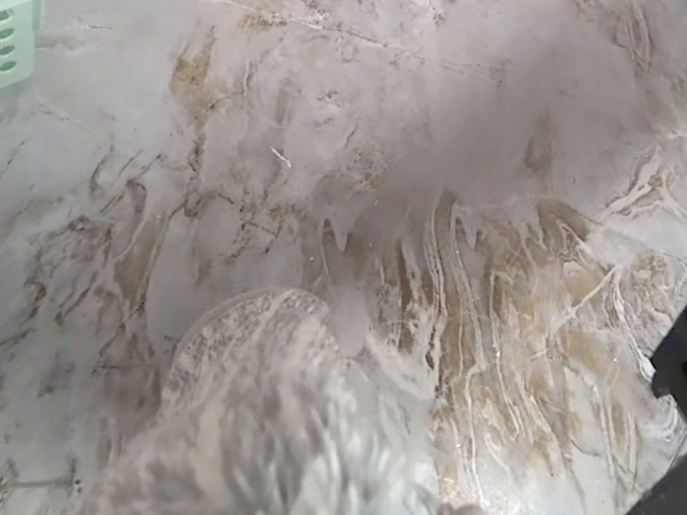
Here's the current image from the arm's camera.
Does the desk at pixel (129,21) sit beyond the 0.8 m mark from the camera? No.
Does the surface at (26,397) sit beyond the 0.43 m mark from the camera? No.
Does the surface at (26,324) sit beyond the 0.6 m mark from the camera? No.
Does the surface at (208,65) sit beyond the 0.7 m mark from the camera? No.
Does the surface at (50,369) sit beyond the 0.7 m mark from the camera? No.
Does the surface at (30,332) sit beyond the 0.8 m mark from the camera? No.
